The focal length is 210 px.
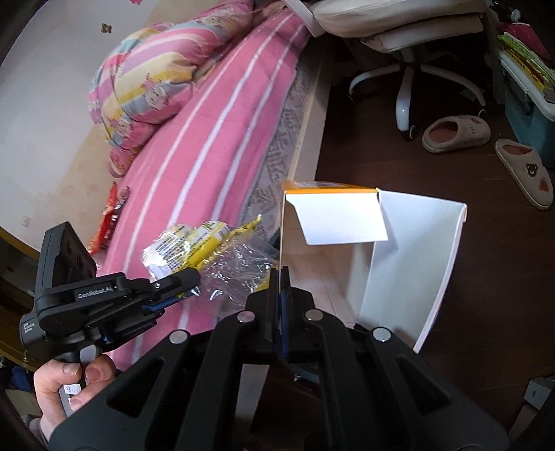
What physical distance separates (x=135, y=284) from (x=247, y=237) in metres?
0.112

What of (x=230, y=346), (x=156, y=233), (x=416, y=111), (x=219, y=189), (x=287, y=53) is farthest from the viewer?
(x=416, y=111)

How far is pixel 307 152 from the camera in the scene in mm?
523

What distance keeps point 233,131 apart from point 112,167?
1248 mm

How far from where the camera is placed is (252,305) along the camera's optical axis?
0.305 feet

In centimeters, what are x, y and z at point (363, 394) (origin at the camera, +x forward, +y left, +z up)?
(4.1, -2.3, -4.7)

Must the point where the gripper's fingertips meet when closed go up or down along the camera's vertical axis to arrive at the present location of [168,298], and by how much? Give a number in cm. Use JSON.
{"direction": "down", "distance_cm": 2.7}

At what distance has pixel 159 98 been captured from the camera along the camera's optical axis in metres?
0.476

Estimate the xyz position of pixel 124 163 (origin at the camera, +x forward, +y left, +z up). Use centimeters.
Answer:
(91.8, 84.1, 32.7)

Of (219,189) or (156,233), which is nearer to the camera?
(156,233)

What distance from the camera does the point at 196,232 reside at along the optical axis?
19.1 centimetres

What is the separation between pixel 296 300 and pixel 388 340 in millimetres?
46

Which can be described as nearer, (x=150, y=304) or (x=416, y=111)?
(x=150, y=304)

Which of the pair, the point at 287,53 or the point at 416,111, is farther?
the point at 416,111

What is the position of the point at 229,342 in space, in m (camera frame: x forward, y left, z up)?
(0.065, 0.017, -0.041)

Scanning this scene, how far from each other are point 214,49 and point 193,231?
0.736m

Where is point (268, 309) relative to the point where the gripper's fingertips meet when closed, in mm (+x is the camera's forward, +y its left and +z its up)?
(-41, 5, -1)

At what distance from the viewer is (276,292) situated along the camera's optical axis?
10.2 centimetres

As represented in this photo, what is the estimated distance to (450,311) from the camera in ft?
1.125

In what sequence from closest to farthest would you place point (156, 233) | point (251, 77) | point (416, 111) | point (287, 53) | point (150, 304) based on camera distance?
point (150, 304) < point (156, 233) < point (251, 77) < point (287, 53) < point (416, 111)

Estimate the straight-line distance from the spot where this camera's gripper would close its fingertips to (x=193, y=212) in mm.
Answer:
230

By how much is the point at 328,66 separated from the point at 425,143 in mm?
518

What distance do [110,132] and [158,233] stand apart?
716mm

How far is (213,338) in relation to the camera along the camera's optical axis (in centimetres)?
6.6

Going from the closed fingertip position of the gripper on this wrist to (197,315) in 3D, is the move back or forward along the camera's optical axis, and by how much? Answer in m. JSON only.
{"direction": "forward", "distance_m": 0.157}

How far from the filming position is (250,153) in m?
0.383

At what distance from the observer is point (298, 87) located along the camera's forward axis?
52.5 centimetres
